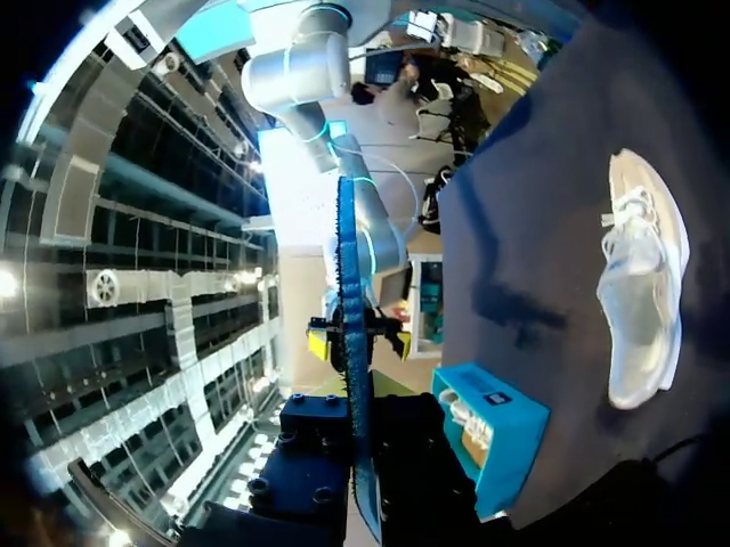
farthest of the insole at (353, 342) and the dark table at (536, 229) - the dark table
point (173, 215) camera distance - 4.25 m
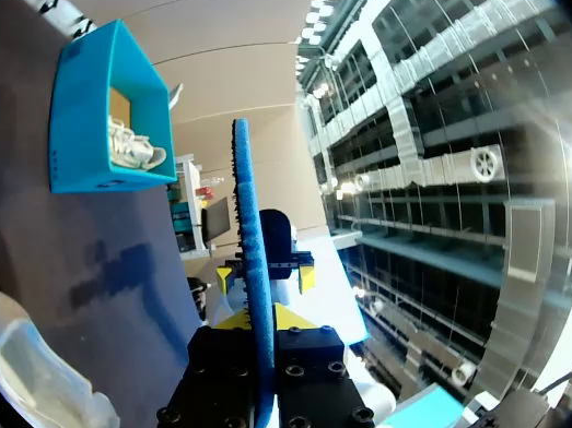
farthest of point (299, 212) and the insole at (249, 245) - point (299, 212)
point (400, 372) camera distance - 5.55 m
